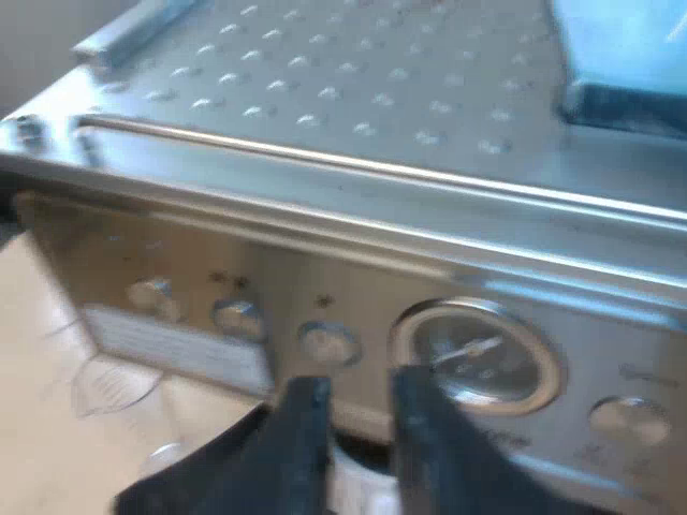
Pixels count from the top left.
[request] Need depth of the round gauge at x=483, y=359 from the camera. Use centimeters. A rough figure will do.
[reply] 18 cm
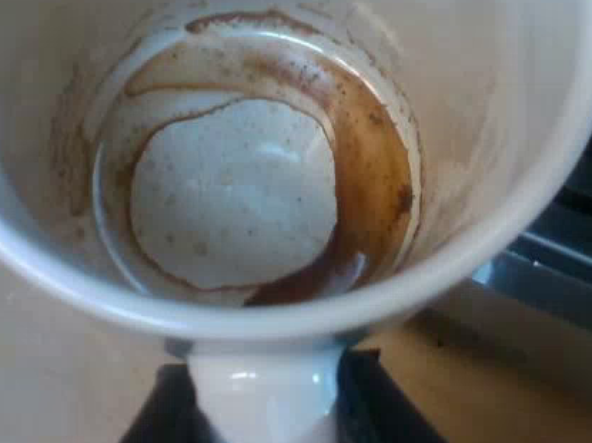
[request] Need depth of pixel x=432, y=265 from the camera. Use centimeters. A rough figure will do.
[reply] 9 cm
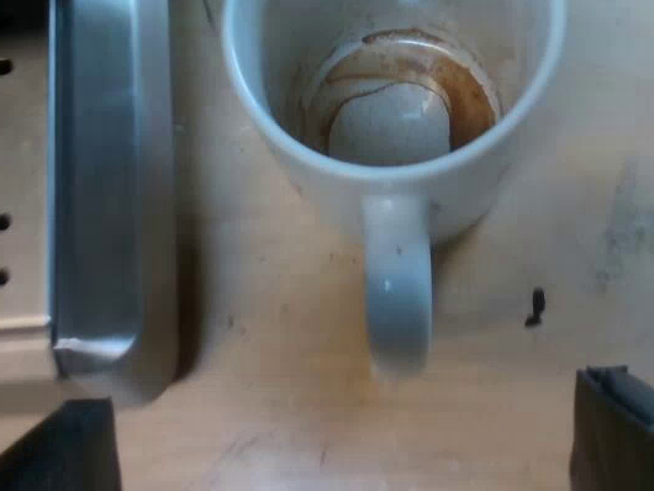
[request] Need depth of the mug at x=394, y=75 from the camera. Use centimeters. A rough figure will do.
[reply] 28 cm
